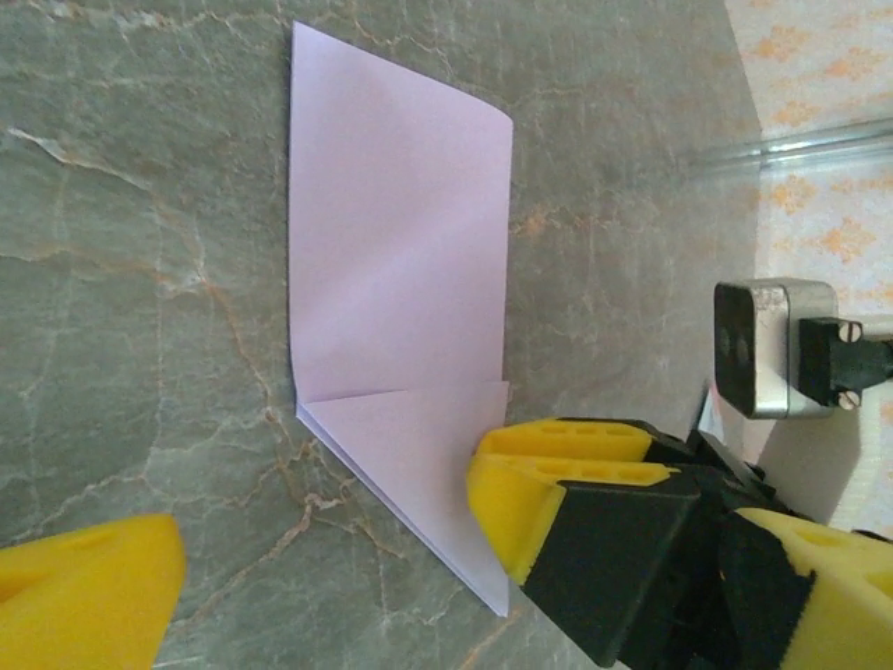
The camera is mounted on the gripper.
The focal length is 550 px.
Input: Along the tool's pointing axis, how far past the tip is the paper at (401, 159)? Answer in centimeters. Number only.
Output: 10.9
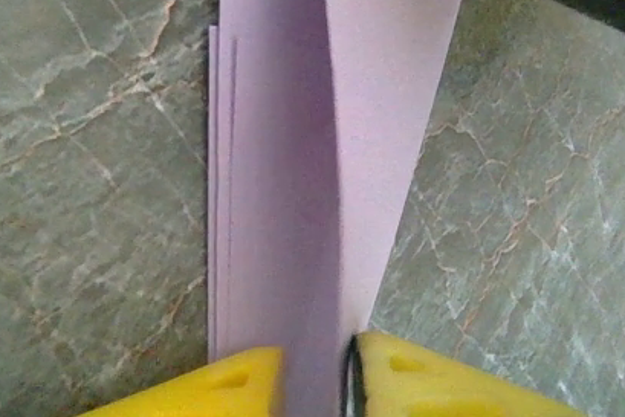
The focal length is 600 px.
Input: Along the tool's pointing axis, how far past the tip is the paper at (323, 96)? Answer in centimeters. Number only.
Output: 2.6
